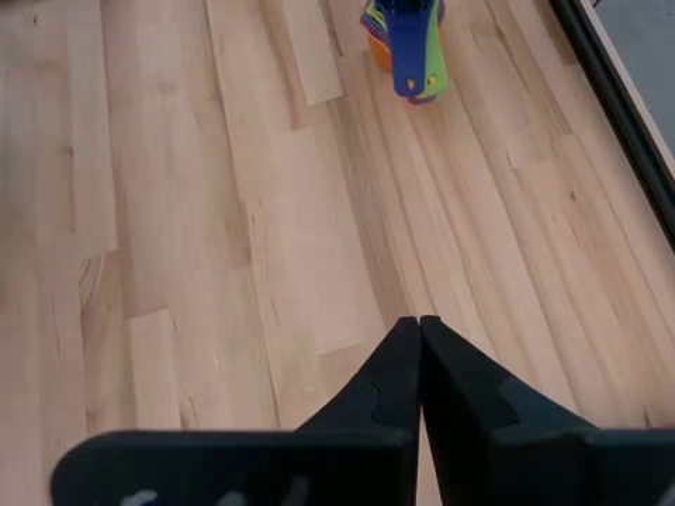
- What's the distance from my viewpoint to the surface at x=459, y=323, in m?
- 0.410 m
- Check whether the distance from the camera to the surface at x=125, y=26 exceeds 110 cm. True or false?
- false
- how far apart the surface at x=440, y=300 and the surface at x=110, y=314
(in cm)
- 32.9 cm
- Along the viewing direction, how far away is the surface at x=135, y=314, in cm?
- 47.4 cm
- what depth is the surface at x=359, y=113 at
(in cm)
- 49.6 cm
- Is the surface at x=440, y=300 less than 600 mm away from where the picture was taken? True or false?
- true
